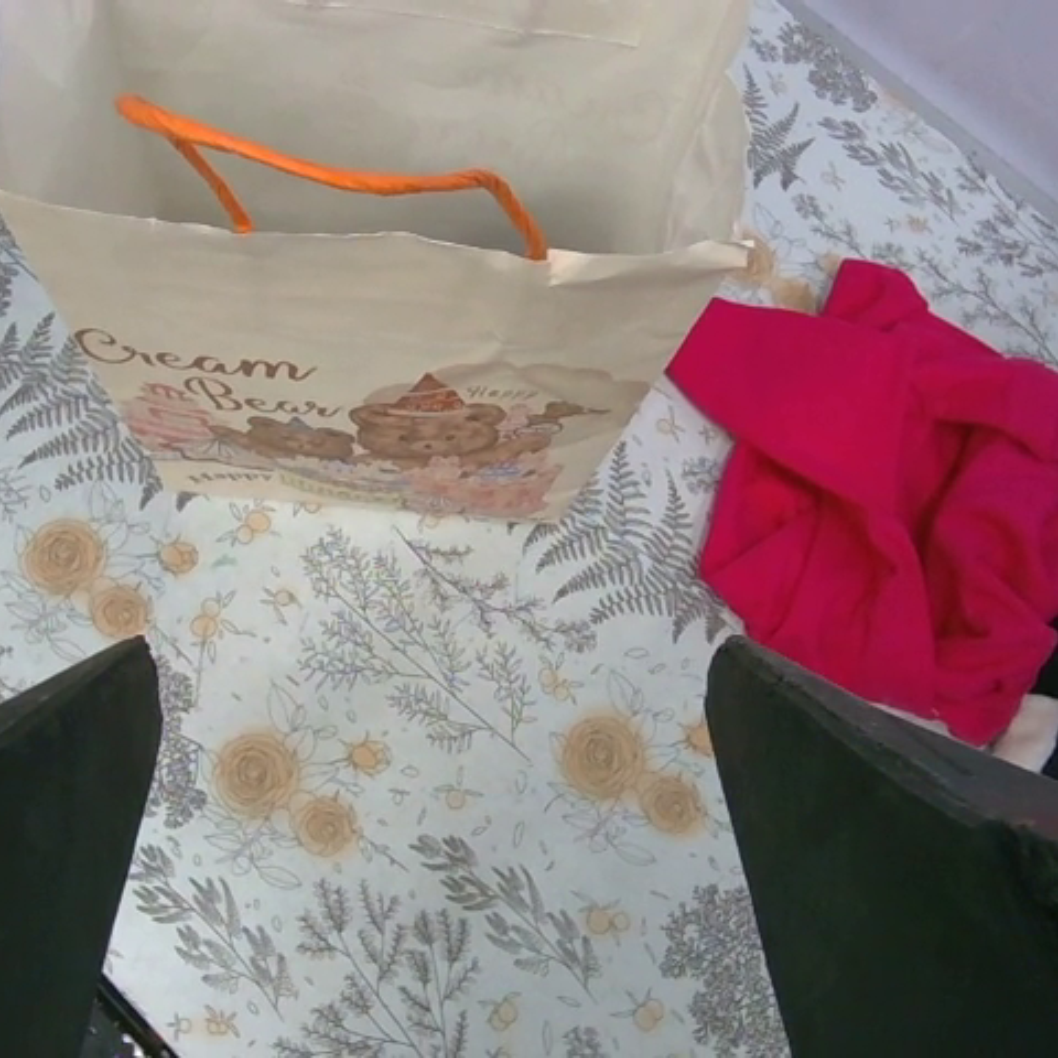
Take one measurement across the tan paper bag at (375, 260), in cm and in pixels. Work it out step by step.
True size ≈ 19.9 cm
Edge pixels: (29, 260), (743, 260)
Size in the image = 743 - 29 = 714 px
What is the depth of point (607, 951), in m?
0.46
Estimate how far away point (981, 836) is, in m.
0.07
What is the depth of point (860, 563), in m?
0.49
